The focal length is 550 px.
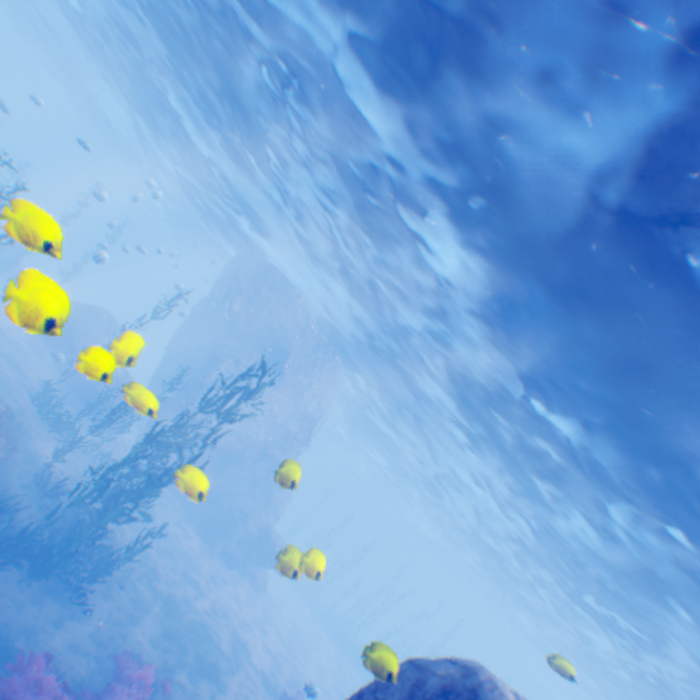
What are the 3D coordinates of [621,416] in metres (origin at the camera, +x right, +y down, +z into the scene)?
(6.30, 1.63, 13.19)

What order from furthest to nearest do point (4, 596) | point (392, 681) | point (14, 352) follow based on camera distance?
point (14, 352), point (4, 596), point (392, 681)

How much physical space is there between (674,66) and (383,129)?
23.3ft

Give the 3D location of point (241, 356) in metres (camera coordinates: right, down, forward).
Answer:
(-6.06, 0.46, 30.55)

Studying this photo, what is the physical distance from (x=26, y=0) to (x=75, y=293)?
99.5ft

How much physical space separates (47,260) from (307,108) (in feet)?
189

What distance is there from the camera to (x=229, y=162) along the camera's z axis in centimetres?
2552

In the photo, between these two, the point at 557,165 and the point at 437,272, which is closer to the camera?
the point at 557,165

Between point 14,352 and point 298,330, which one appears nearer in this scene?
point 14,352

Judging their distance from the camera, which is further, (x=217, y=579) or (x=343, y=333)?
(x=343, y=333)

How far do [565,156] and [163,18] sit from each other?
1682 cm

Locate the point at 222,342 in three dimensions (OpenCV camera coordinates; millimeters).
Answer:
(-7245, -311, 31156)

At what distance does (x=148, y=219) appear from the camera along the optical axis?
75.4 meters

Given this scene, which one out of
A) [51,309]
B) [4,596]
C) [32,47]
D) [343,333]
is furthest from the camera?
[32,47]

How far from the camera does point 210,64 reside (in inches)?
772

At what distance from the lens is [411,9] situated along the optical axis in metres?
10.3

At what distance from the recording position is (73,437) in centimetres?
2171

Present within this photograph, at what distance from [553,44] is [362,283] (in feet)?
44.7

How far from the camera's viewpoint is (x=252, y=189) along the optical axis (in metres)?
25.5

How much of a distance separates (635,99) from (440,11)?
3.63m

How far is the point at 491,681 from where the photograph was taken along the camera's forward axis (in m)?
7.00

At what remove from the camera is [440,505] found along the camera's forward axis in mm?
40798

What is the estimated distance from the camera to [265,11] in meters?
14.3
